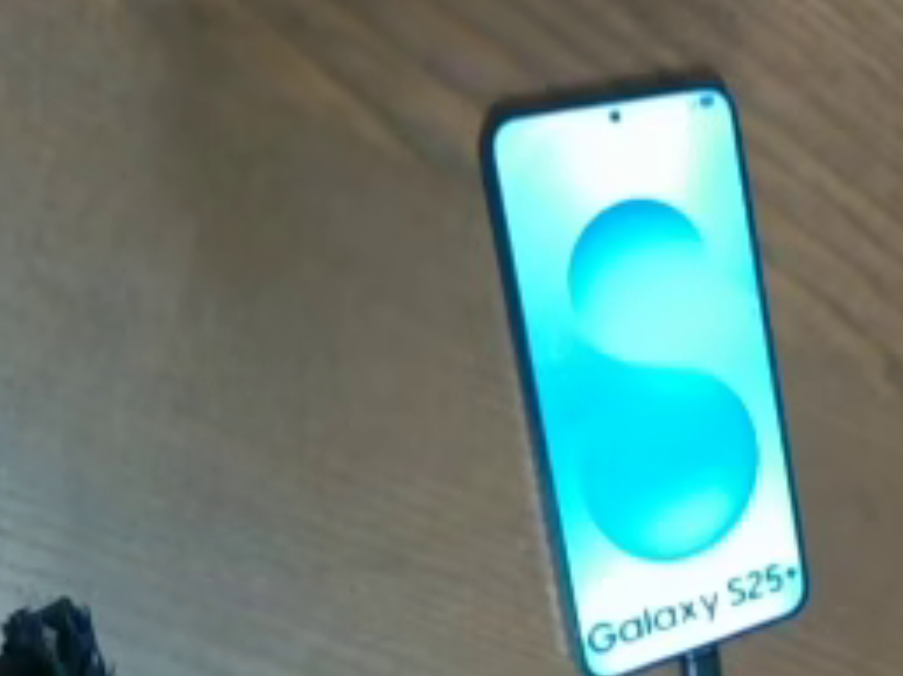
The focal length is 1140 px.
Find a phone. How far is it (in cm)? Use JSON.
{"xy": [610, 159], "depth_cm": 30.5}
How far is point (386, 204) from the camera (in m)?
0.290
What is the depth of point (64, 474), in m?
0.262
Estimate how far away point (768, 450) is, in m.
0.328
